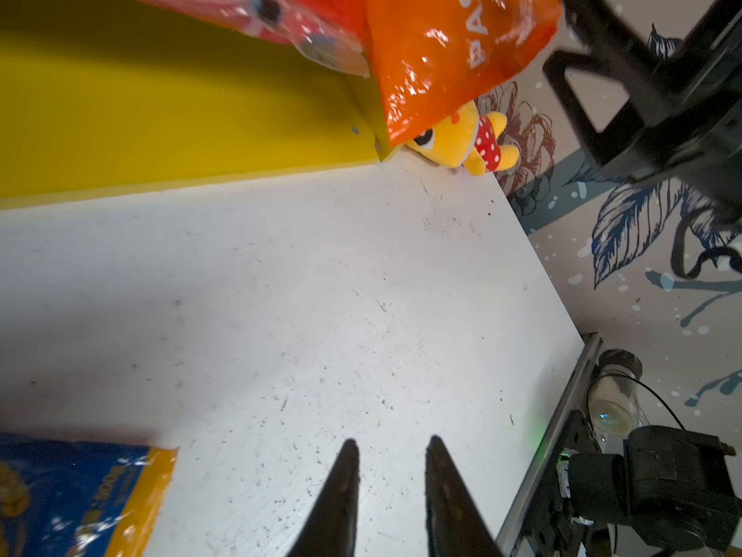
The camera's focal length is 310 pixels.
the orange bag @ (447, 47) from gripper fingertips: 20 cm
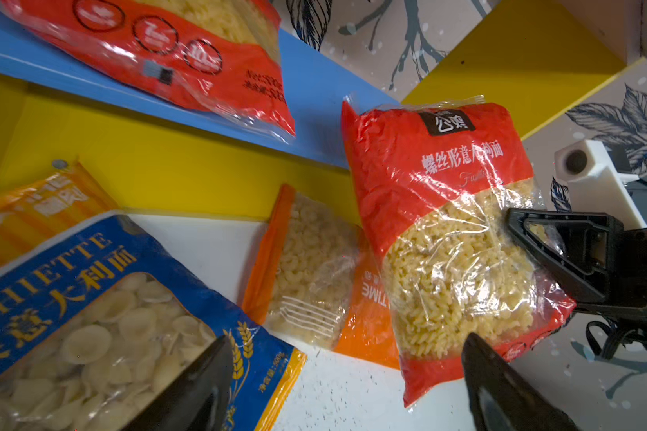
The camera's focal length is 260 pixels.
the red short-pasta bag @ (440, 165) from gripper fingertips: 15 cm
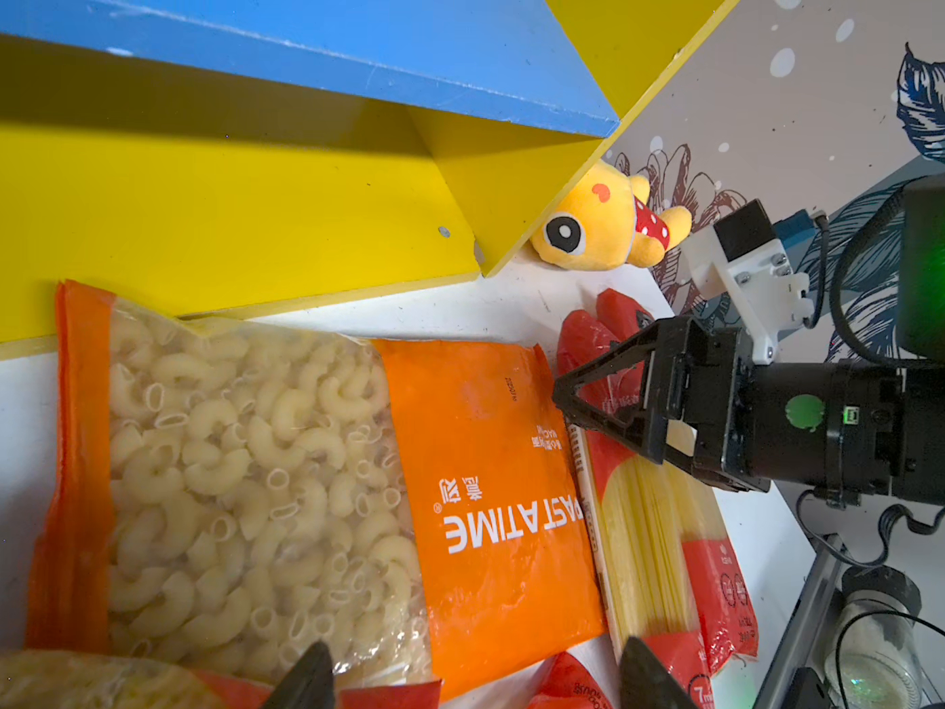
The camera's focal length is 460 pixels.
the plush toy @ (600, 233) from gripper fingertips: 35 cm
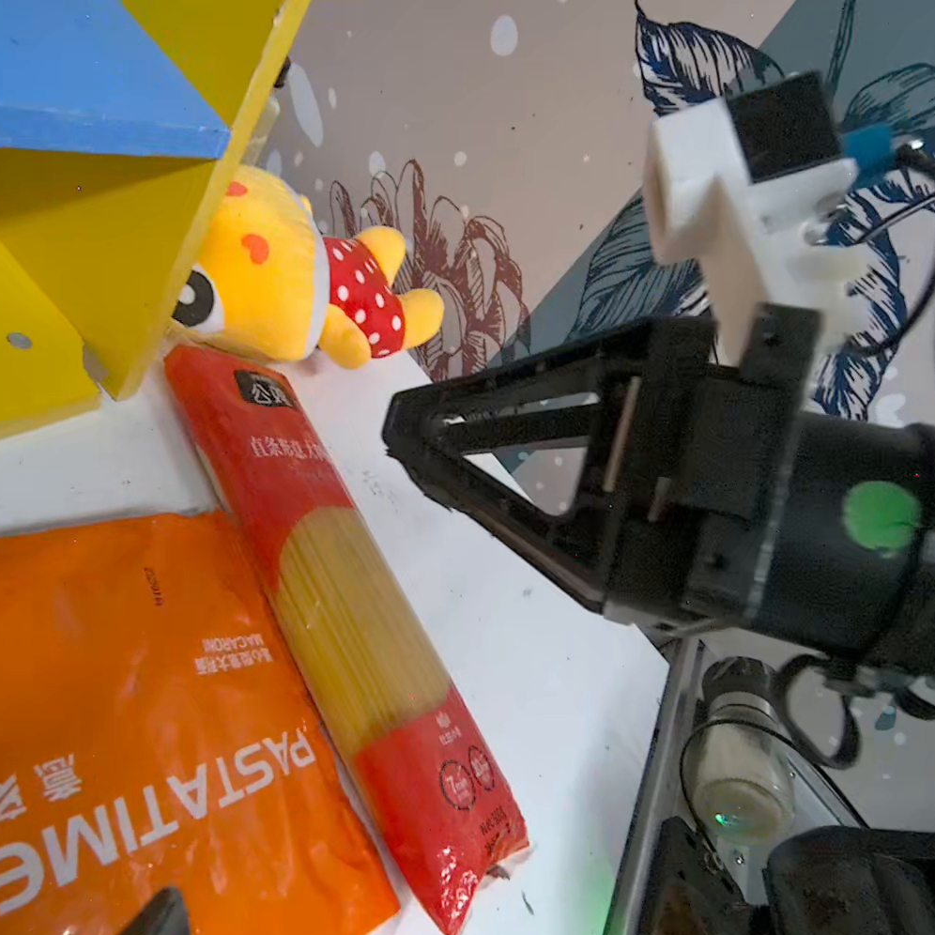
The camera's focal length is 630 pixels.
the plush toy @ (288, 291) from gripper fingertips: 32 cm
